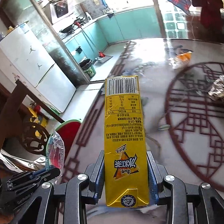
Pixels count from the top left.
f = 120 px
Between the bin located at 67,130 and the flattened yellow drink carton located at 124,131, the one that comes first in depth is the flattened yellow drink carton.
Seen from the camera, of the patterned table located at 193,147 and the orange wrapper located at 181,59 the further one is the orange wrapper.
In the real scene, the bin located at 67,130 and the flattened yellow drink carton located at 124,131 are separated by 533 millimetres, point to point.
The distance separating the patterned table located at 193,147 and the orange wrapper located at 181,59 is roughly 289 millimetres.
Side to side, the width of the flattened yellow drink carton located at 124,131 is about 35 millimetres.
